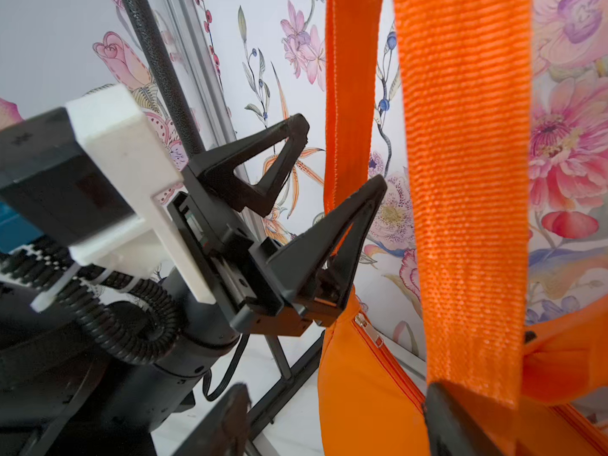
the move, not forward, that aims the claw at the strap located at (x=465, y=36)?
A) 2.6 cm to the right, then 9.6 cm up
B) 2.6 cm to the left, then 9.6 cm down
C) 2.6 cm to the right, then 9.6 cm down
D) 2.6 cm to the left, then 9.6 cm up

A

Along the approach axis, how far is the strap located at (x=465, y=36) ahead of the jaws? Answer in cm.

0.7 cm

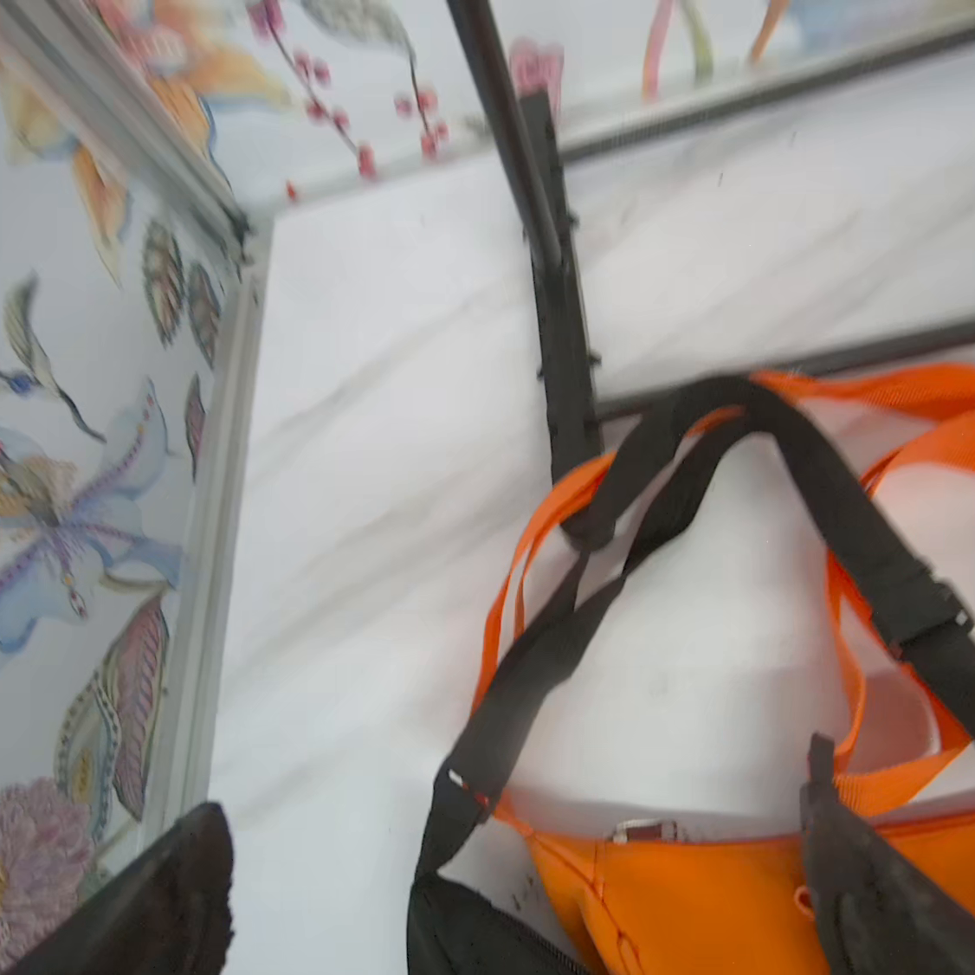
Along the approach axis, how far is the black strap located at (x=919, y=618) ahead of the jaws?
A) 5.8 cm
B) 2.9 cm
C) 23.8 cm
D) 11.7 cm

D

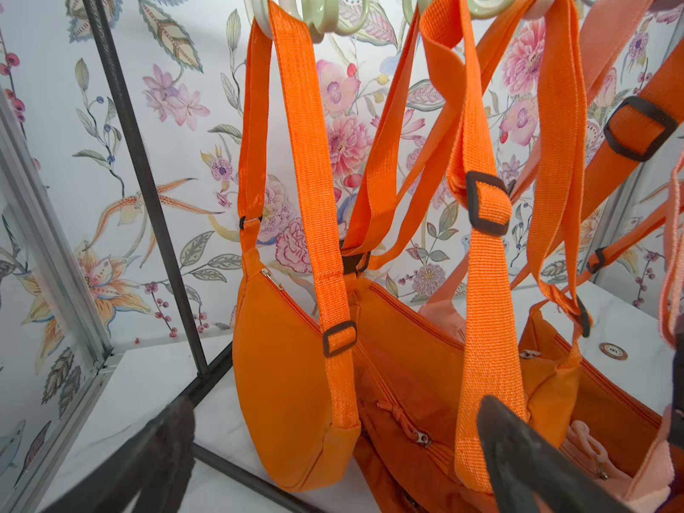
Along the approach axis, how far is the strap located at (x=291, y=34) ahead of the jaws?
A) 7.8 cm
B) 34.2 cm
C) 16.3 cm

C

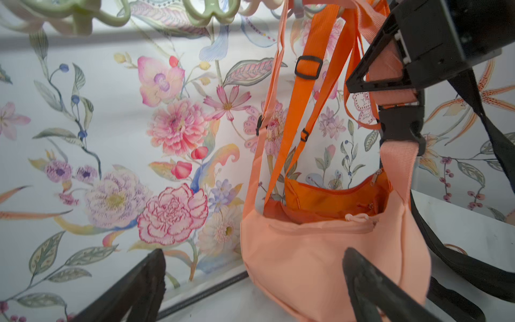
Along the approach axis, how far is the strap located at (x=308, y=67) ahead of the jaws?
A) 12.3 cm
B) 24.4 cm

B

